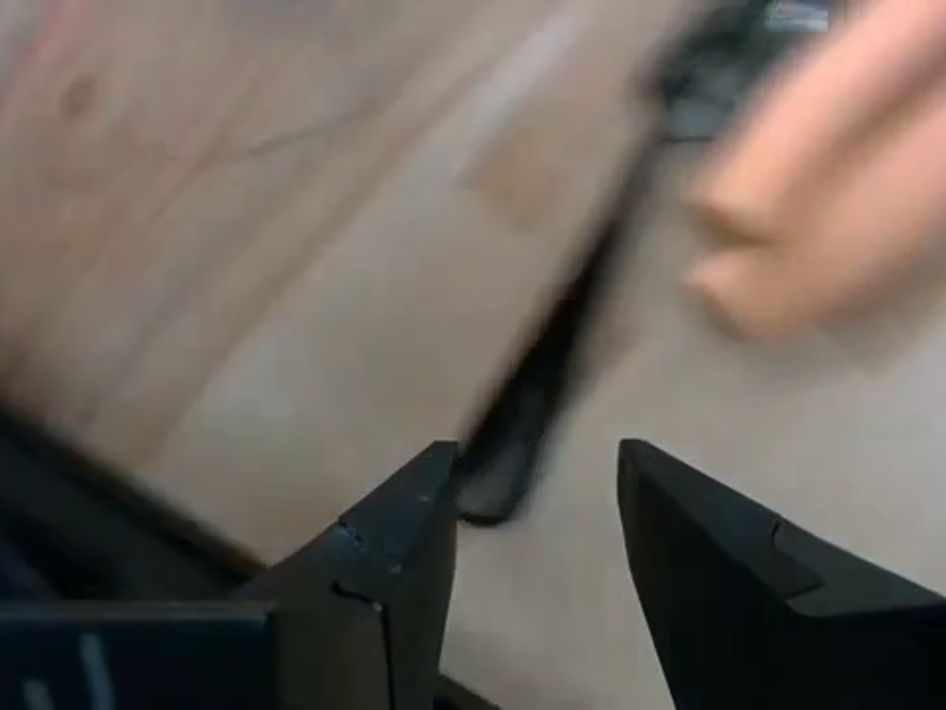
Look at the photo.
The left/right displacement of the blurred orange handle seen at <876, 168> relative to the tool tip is 2.2 in to the right.
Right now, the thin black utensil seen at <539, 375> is 0.8 in from the gripper tips.
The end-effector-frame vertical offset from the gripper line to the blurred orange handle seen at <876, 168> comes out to 1.9 in up.
